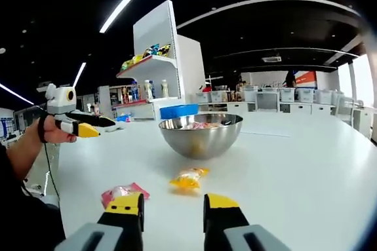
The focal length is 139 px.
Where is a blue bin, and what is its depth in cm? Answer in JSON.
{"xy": [179, 109], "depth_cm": 100.0}
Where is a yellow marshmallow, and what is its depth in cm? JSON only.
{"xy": [188, 179], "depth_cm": 21.5}
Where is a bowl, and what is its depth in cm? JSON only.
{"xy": [200, 135], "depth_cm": 24.0}
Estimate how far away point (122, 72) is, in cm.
136.0
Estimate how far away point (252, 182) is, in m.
0.197
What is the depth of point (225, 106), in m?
2.479
